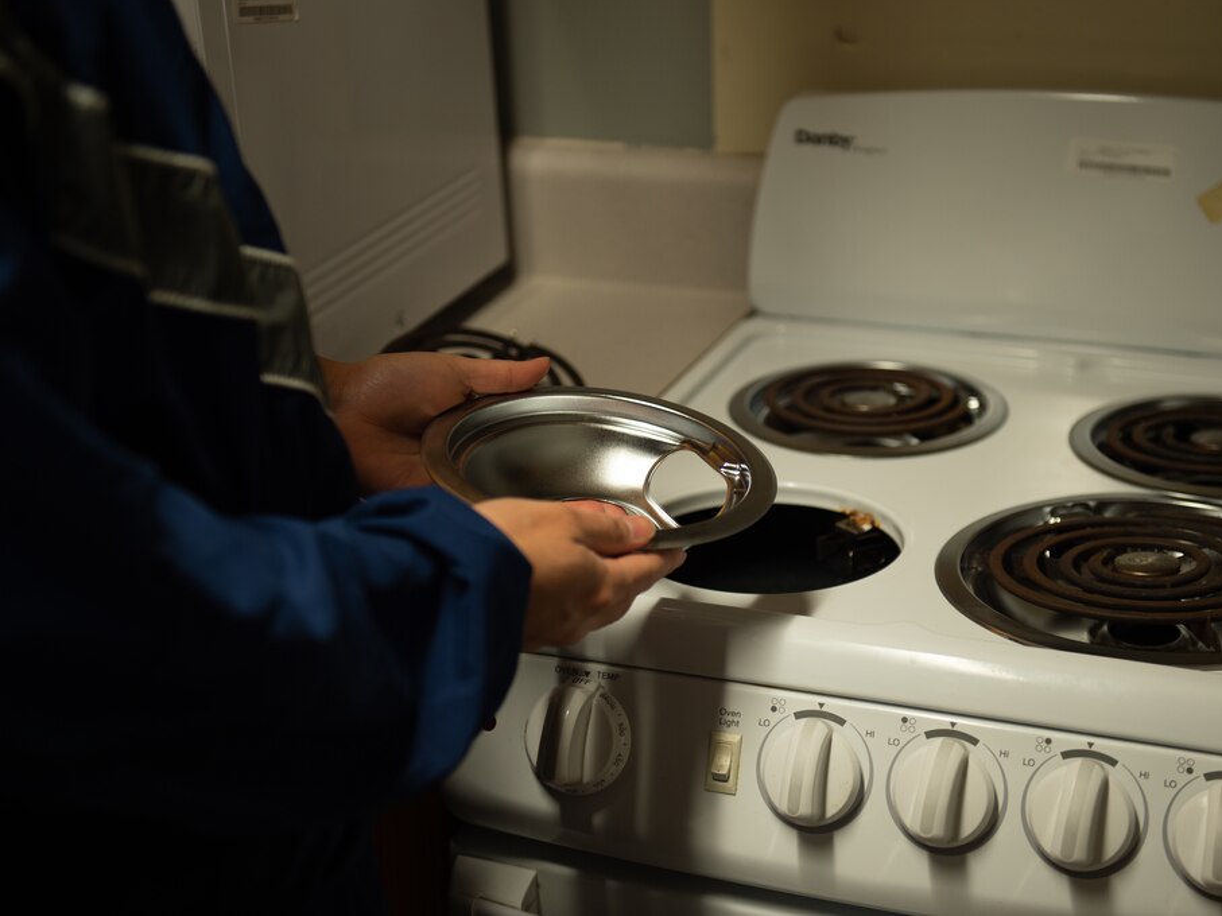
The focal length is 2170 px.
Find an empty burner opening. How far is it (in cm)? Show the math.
Location: (788, 552)
Edge pixels: (670, 577), (896, 543)
Size in pixels = √((896 − 670)² + (577 − 543)²) = 229 px
True size ≈ 13.2 cm
Distance from the camera = focal length × true size ÷ size in pixels = 2170 × 13.2 ÷ 229 = 125.1 cm
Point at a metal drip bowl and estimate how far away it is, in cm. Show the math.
Location: (596, 457)
Edge pixels: (426, 431), (774, 480)
Size in pixels = √((774 − 426)² + (480 − 431)²) = 351 px
True size ≈ 18.7 cm
Distance from the camera = focal length × true size ÷ size in pixels = 2170 × 18.7 ÷ 351 = 115.6 cm
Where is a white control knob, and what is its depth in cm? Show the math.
Location: (1081, 815)
Edge pixels: (1047, 764), (1113, 865)
Size in pixels = √((1113 − 1047)² + (865 − 764)²) = 121 px
True size ≈ 5.8 cm
Distance from the camera = focal length × true size ÷ size in pixels = 2170 × 5.8 ÷ 121 = 104.0 cm
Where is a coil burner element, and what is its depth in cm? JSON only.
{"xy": [1152, 582], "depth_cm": 115.0}
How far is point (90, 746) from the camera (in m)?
0.836
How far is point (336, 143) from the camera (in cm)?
139.6
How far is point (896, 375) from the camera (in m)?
1.444
